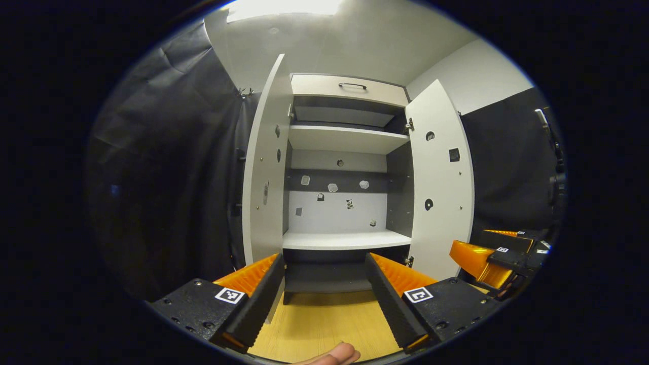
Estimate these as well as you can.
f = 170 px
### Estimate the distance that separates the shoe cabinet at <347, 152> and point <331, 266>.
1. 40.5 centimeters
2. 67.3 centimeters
2

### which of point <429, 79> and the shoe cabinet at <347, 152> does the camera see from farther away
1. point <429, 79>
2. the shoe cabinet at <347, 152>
1

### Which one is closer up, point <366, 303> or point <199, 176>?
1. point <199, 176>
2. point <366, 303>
2

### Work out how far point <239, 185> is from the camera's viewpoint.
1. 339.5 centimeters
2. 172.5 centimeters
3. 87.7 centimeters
3

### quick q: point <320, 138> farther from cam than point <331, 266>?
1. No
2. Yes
1

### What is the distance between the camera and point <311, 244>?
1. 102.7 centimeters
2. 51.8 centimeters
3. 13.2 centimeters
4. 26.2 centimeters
2

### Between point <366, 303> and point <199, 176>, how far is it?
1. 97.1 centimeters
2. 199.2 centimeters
1

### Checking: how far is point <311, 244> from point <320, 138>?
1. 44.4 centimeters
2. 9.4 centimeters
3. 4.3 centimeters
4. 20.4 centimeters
1

